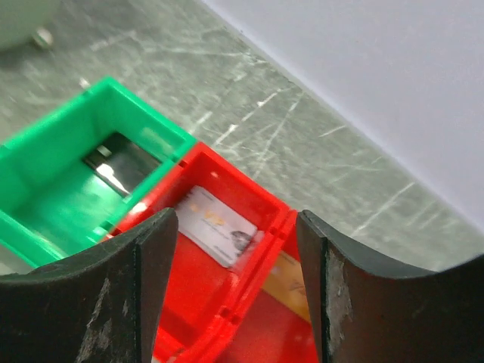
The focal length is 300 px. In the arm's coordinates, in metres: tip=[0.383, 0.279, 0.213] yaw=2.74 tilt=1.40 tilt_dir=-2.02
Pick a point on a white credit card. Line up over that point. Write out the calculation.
White credit card: pixel (214, 226)
Going straight down, the gripper lands at: (193, 282)
Offset right in the image ≈ 0.016 m
Offset up in the image ≈ 0.061 m
Image right, in the arm's axes = (cos(yaw), sin(yaw)) = (cos(2.74), sin(2.74)) = (-0.920, 0.391)
Image up, in the arm's axes = (-sin(yaw), cos(yaw)) = (-0.391, -0.920)
Move = offset right × image right + offset up × image up = 0.016 × (-0.920, 0.391) + 0.061 × (-0.391, -0.920) = (-0.039, -0.050) m
Goal = tip + move = (0.383, 0.279) + (-0.039, -0.050) = (0.344, 0.229) m
Length of the move = √((-0.039)² + (-0.050)²) = 0.063 m
Lined up to begin with (within 0.02 m)? 0.063 ≥ 0.02, so no
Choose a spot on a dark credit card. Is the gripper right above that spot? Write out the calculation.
Dark credit card: pixel (118, 160)
Going straight down, the gripper lands at: (193, 282)
Offset right in the image ≈ -0.103 m
Offset up in the image ≈ 0.133 m
Image right, in the arm's axes = (cos(yaw), sin(yaw)) = (cos(2.74), sin(2.74)) = (-0.920, 0.391)
Image up, in the arm's axes = (-sin(yaw), cos(yaw)) = (-0.391, -0.920)
Move = offset right × image right + offset up × image up = -0.103 × (-0.920, 0.391) + 0.133 × (-0.391, -0.920) = (0.043, -0.163) m
Goal = tip + move = (0.383, 0.279) + (0.043, -0.163) = (0.426, 0.116) m
Length of the move = √(0.043² + (-0.163)²) = 0.169 m
Lined up (within 0.02 m)? 0.169 ≥ 0.02, so no
